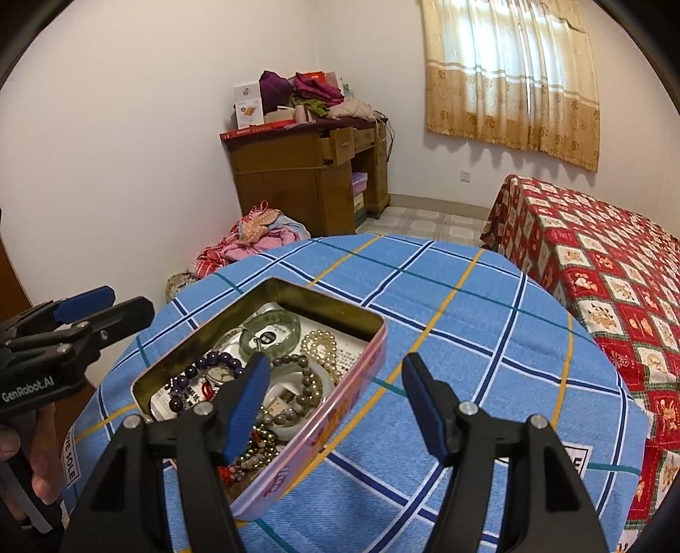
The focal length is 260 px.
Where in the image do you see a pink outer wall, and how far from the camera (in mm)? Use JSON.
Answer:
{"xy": [323, 430], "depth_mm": 162}

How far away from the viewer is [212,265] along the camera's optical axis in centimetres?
111.7

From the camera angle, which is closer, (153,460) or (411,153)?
(153,460)

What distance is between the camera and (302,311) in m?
0.284

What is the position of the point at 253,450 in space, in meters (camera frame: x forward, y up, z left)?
(0.162, -0.119, 0.058)

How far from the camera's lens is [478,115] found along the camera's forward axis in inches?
52.97

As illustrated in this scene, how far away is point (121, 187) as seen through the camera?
743mm

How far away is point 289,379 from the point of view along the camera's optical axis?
22.5 cm

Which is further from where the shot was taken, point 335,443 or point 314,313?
point 314,313

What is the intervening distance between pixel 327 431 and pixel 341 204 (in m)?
1.272

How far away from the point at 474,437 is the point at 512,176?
4.329 ft

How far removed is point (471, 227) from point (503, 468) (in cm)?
199.9

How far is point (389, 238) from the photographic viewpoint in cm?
40.9

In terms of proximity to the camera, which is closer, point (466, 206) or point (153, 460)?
point (153, 460)

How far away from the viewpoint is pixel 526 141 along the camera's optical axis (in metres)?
1.264

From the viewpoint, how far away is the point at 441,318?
261mm

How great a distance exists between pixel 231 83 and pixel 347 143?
77.1 cm

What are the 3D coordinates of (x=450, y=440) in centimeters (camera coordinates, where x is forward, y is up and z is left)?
(6.2, -4.4, -3.5)
